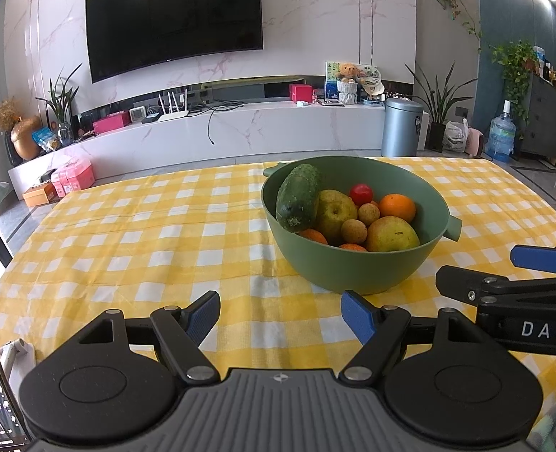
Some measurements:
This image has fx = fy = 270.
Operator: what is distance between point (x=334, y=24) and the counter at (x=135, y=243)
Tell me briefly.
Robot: roughly 75.2 inches
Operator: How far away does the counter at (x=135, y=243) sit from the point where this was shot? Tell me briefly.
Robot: It's about 13.2 inches away.
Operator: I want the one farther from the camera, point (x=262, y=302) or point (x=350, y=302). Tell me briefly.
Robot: Point (x=262, y=302) is the more distant one.
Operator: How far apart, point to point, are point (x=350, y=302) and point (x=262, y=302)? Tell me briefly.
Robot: Just about 5.6 inches.
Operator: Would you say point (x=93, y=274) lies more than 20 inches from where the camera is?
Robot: no
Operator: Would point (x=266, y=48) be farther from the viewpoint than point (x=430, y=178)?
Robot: yes
